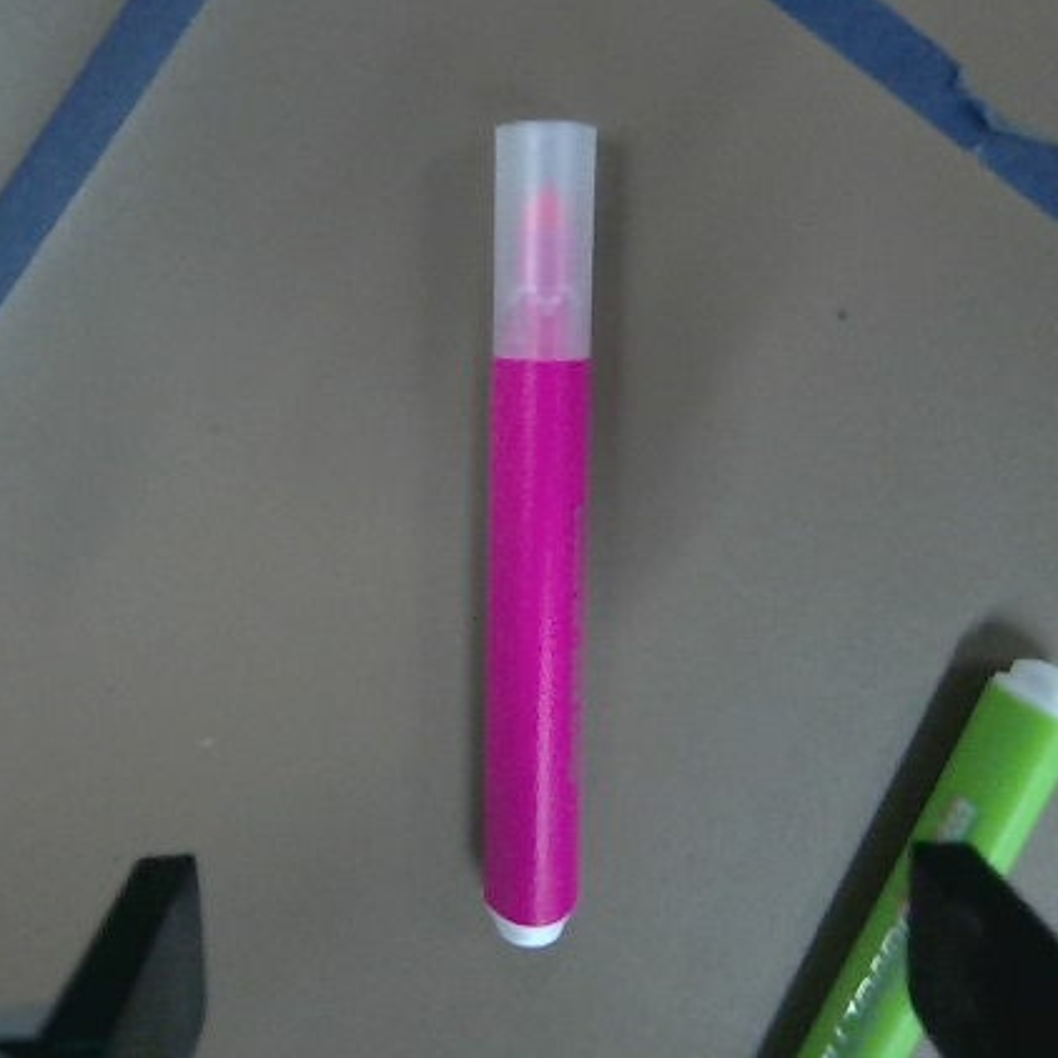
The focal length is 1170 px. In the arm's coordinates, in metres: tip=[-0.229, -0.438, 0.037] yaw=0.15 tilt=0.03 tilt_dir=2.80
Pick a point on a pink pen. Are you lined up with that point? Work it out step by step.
Pink pen: at (532, 635)
Spot straight below the gripper: (539, 792)
Offset right in the picture ≈ 0.000 m
Offset up in the picture ≈ 0.027 m
Picture right, in the arm's axes = (cos(yaw), sin(yaw)) = (cos(0.15), sin(0.15)) = (0.989, 0.149)
Picture up, in the arm's axes = (-sin(yaw), cos(yaw)) = (-0.149, 0.989)
Move = offset right × picture right + offset up × picture up = 0.000 × (0.989, 0.149) + 0.027 × (-0.149, 0.989) = (-0.004, 0.027) m
Goal = tip + move = (-0.229, -0.438) + (-0.004, 0.027) = (-0.233, -0.411) m
Distance to move = √((-0.004)² + 0.027²) = 0.027 m
Lined up (within 0.02 m)? 0.027 ≥ 0.02, so no
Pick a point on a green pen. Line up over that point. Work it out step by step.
Green pen: at (1004, 773)
Spot straight below the gripper: (539, 792)
Offset right in the picture ≈ 0.074 m
Offset up in the picture ≈ 0.003 m
Picture right, in the arm's axes = (cos(yaw), sin(yaw)) = (cos(0.15), sin(0.15)) = (0.989, 0.149)
Picture up, in the arm's axes = (-sin(yaw), cos(yaw)) = (-0.149, 0.989)
Move = offset right × picture right + offset up × picture up = 0.074 × (0.989, 0.149) + 0.003 × (-0.149, 0.989) = (0.073, 0.014) m
Goal = tip + move = (-0.229, -0.438) + (0.073, 0.014) = (-0.156, -0.424) m
Distance to move = √(0.073² + 0.014²) = 0.074 m
Lined up before the move (within 0.02 m)? 0.074 ≥ 0.02, so no
